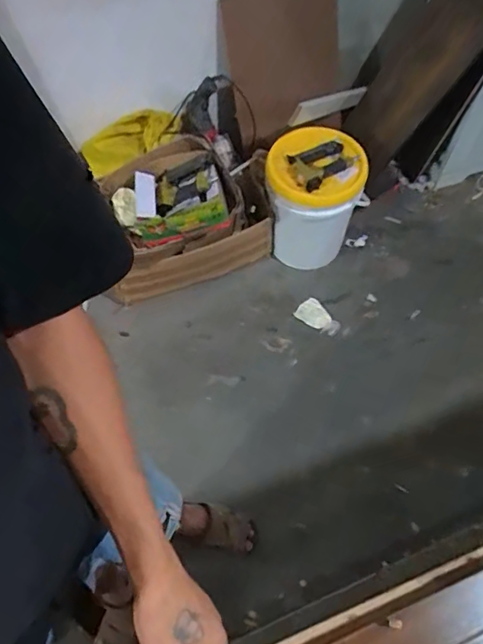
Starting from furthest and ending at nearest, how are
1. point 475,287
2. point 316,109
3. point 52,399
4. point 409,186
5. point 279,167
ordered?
point 409,186, point 475,287, point 279,167, point 316,109, point 52,399

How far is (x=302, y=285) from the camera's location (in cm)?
162.6

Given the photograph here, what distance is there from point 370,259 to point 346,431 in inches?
24.86

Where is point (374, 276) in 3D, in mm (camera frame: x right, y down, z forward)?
(466, -160, 1655)

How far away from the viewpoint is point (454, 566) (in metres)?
0.45

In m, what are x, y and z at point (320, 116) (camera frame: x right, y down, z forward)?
(0.218, -0.568, 1.310)

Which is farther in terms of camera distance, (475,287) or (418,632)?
(475,287)

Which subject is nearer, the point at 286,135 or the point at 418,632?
the point at 418,632

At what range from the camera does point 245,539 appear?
119.6 centimetres

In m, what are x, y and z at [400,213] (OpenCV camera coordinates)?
(0.576, -0.393, 1.719)

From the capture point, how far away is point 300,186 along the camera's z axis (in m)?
1.35

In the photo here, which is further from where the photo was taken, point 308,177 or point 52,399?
point 308,177

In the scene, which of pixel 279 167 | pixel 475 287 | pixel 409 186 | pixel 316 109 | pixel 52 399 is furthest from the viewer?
pixel 409 186

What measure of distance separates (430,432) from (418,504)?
0.729ft

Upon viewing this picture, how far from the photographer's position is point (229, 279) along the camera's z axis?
1627 millimetres

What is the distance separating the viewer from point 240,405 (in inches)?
56.18

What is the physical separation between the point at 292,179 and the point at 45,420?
113.4 centimetres

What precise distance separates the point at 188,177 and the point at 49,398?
98.9 cm

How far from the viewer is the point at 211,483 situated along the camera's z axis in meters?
1.35

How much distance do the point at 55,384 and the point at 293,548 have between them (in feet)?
3.52

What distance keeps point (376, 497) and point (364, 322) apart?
0.54 metres

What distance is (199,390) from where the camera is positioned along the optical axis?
1.42 m

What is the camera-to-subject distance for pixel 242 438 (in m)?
1.40
